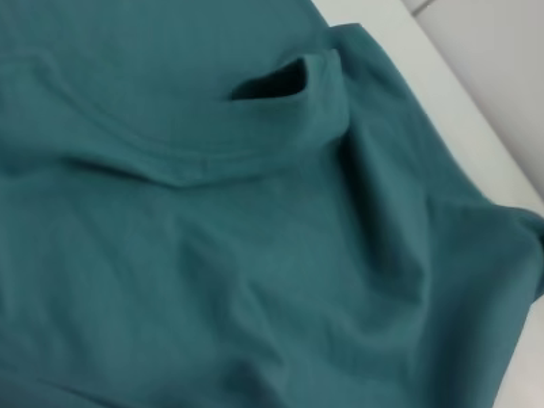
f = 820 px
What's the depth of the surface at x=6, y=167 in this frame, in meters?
Looks like 0.316 m.
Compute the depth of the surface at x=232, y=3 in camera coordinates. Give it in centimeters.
Approximately 54.7 cm.
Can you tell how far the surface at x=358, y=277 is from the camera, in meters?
Depth: 0.473 m.
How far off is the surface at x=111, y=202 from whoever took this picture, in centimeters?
35.3 cm or so.
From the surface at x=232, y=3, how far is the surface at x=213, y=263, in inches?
Somewhere around 9.3 in.
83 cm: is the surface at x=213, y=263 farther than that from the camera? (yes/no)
no
